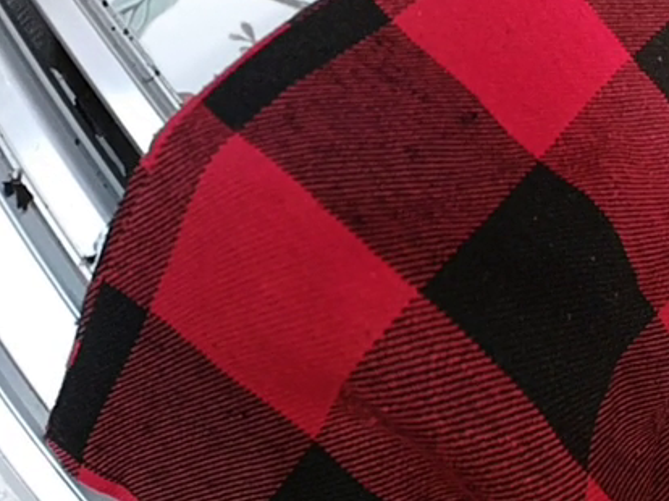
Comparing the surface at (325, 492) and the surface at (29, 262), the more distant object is the surface at (29, 262).
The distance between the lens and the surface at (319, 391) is 82 millimetres.
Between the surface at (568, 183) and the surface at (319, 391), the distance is 56 millimetres.
